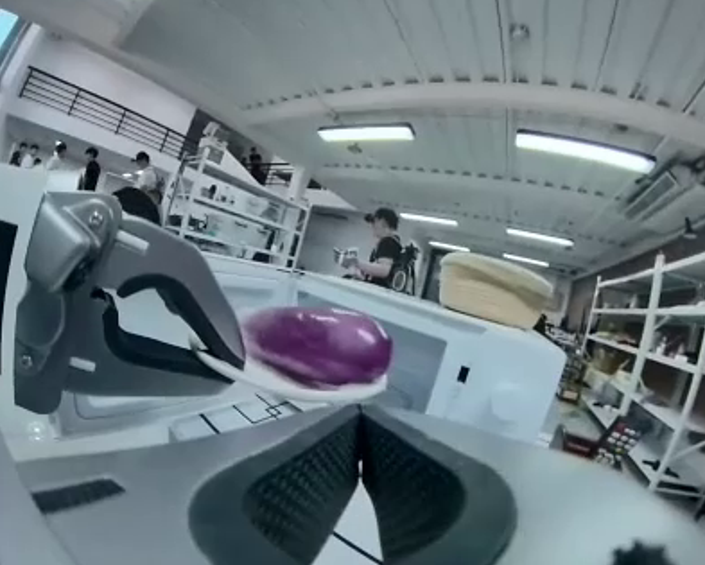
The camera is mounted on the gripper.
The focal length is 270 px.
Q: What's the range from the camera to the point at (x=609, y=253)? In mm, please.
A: 3483 mm
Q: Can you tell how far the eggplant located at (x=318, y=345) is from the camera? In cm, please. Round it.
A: 15 cm
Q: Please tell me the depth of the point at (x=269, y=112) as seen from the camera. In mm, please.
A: 2991 mm
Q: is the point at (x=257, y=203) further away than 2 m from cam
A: yep
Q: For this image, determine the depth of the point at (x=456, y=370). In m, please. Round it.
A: 0.33 m
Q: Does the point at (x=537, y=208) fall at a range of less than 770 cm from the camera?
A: yep
